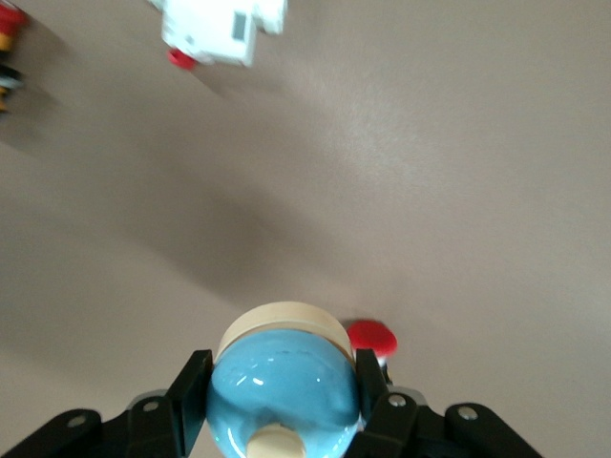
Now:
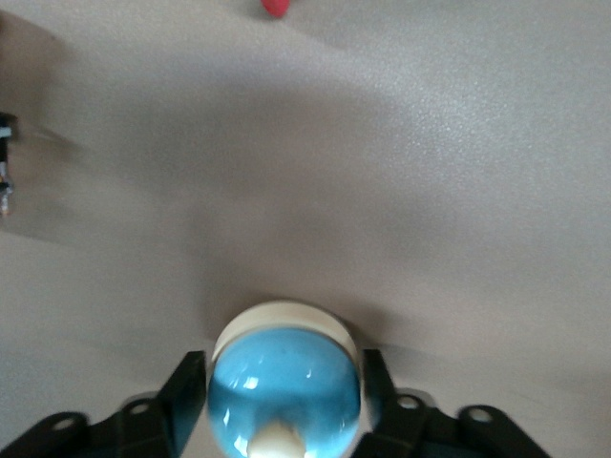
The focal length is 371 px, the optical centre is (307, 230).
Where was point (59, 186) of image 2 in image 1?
[40, 121]
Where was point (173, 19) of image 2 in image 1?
[132, 51]
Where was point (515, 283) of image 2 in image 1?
[292, 241]
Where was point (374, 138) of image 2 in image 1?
[228, 144]
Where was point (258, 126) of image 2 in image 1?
[167, 120]
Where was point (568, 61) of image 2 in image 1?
[330, 131]
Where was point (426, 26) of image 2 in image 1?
[264, 94]
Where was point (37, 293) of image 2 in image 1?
[6, 182]
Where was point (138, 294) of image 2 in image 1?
[74, 198]
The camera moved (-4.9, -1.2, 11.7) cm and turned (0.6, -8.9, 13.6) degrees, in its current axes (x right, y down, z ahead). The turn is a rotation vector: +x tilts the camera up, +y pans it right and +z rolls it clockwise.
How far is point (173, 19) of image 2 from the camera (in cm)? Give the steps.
Same point in image 1: (132, 51)
Lens distortion: small
Corrected for the turn = (132, 51) rotated by (-0.6, 8.9, -13.6) degrees = (165, 103)
Shift in y = 103 - 19 = 84 px
Pixels from centre = 103 - 230 = -127 px
Depth = (focal length * move down - pixels from centre * move ahead) / shift = (371 * (-1.2) - (-127) * 11.7) / 84 = (-445.2 - (-1485.9)) / 84 = 1040.7 / 84 = 12.4 cm
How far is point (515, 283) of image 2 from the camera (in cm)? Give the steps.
Same point in image 1: (292, 241)
Lens distortion: small
Corrected for the turn = (292, 241) rotated by (-0.6, 8.9, -13.6) degrees = (353, 241)
Shift in x = 353 - 515 = -162 px
Pixels from centre = 353 - 307 = 46 px
Depth = (focal length * move right - pixels from centre * move ahead) / shift = (371 * (-4.9) - 46 * 11.7) / (-162) = (-1817.9 - 538.2) / (-162) = -2356.1 / (-162) = 14.5 cm
